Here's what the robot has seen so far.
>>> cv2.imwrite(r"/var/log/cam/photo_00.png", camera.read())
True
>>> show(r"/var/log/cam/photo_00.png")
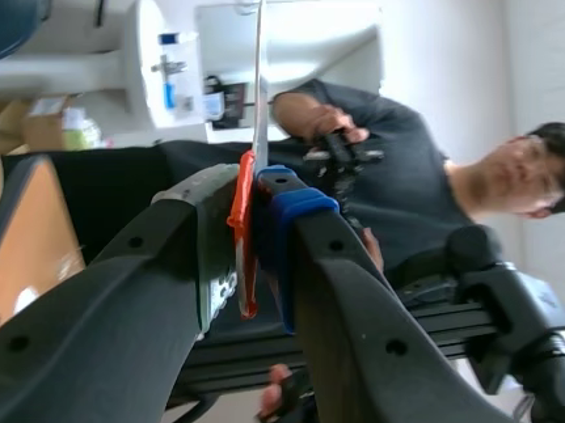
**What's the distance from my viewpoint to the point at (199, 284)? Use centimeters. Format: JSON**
{"value_cm": 10.1}

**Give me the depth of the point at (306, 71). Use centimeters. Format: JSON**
{"value_cm": 327.2}

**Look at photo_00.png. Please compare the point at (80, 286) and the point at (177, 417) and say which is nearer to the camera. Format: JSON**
{"value": "point at (80, 286)"}

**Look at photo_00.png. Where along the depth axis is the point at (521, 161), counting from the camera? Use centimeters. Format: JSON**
{"value_cm": 93.1}

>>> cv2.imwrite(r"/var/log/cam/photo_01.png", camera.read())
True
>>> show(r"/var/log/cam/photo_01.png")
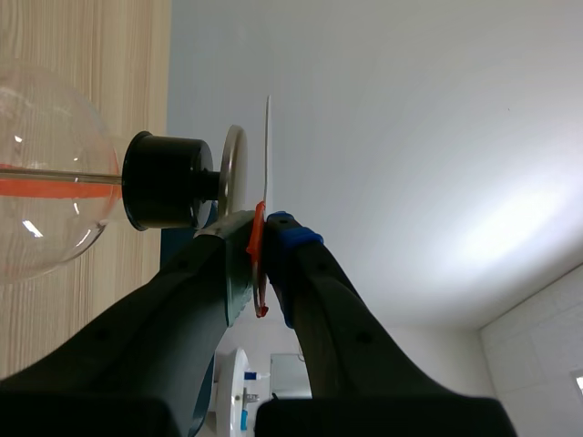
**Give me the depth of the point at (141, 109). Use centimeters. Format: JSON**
{"value_cm": 42.6}

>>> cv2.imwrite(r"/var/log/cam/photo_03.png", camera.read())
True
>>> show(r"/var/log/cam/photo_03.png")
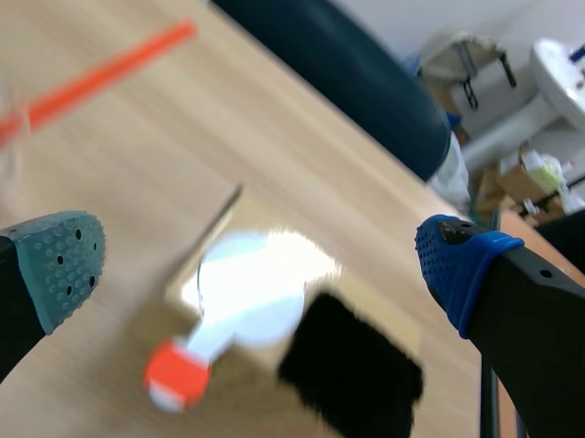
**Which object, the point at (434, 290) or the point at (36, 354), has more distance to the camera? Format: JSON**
{"value": "point at (36, 354)"}

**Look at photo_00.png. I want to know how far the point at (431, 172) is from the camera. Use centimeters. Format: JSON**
{"value_cm": 100.7}

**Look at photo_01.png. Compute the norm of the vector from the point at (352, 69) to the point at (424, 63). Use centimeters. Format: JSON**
{"value_cm": 20.2}

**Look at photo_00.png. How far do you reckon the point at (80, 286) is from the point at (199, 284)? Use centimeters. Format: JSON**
{"value_cm": 3.0}

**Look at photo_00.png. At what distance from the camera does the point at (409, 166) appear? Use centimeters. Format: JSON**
{"value_cm": 99.0}

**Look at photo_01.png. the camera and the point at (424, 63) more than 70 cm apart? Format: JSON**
{"value": true}

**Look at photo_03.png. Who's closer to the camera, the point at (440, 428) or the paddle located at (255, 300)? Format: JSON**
{"value": "paddle located at (255, 300)"}

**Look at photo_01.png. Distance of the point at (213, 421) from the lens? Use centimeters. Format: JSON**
{"value_cm": 222.9}

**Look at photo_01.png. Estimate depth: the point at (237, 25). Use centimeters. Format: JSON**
{"value_cm": 88.0}

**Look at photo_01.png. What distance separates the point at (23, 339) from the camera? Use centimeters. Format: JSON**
{"value_cm": 24.2}

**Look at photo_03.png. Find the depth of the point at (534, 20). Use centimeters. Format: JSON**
{"value_cm": 208.2}

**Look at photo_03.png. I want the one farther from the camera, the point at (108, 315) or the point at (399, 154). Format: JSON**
{"value": "point at (399, 154)"}

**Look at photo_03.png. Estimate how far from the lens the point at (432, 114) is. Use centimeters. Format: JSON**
{"value_cm": 59.5}

